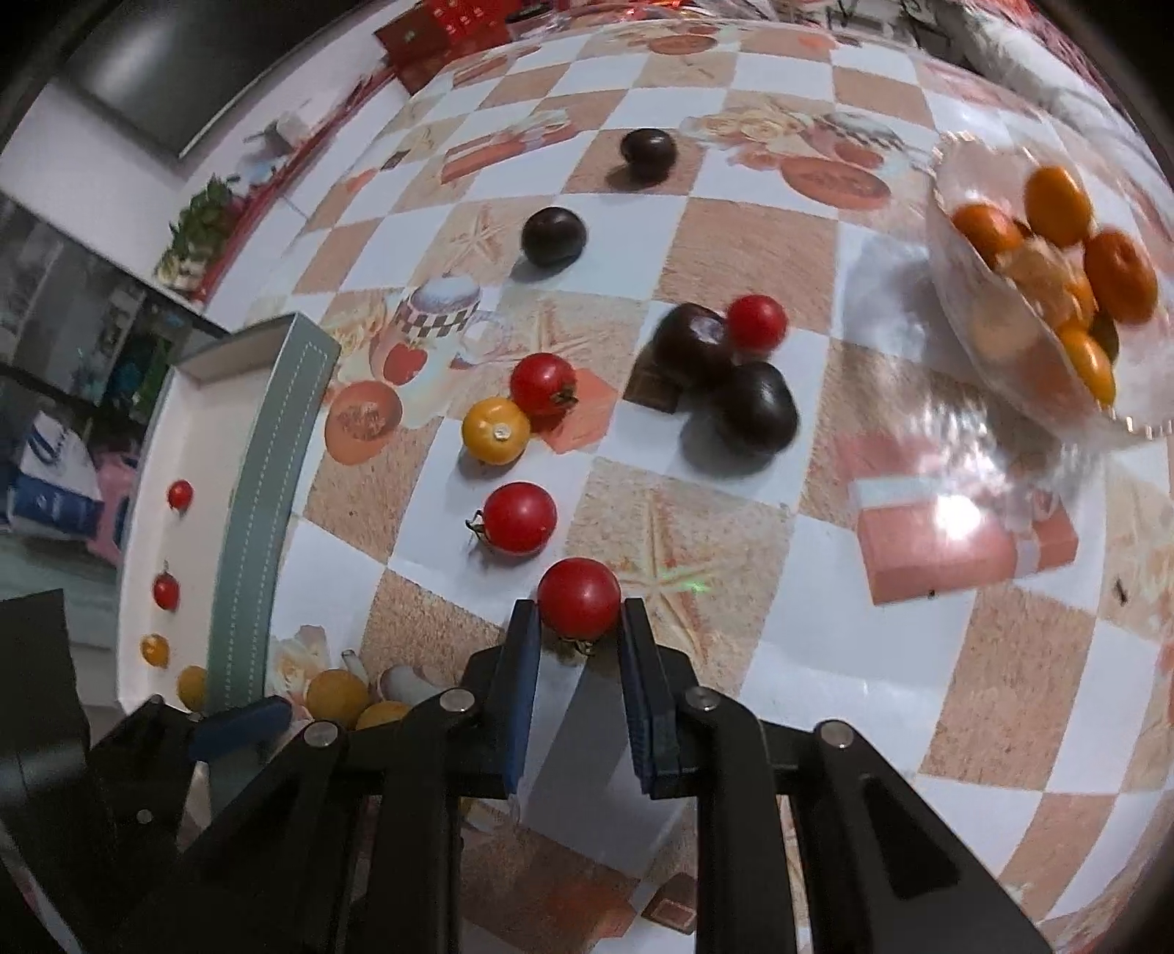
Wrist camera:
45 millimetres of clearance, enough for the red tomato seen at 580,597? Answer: yes
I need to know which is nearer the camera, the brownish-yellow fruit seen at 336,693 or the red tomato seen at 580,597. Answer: I'd say the red tomato.
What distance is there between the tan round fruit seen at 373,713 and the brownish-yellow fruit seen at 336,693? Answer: Roughly 21 millimetres in a straight line.
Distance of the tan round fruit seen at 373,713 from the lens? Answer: It's roughly 125 millimetres from the lens.
